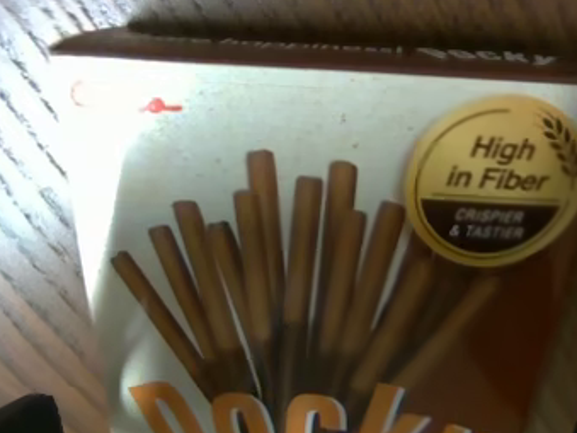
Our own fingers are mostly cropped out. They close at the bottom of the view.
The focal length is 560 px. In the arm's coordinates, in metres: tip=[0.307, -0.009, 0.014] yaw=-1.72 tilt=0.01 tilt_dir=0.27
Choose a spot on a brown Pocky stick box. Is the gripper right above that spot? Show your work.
Brown Pocky stick box: at (332, 193)
Spot straight below the gripper: (306, 424)
Error right in the image ≈ 0.004 m
Error up in the image ≈ 0.043 m
Image right, in the arm's axes = (cos(yaw), sin(yaw)) = (cos(-1.72), sin(-1.72)) = (-0.149, -0.989)
Image up, in the arm's axes = (-sin(yaw), cos(yaw)) = (0.989, -0.149)
Move = error right × image right + error up × image up = 0.004 × (-0.149, -0.989) + 0.043 × (0.989, -0.149) = (0.042, -0.010) m
Goal = tip + move = (0.307, -0.009) + (0.042, -0.010) = (0.349, -0.019) m
Distance to move = √(0.042² + (-0.010)²) = 0.043 m
Lined up (within 0.02 m)? 0.043 ≥ 0.02, so no
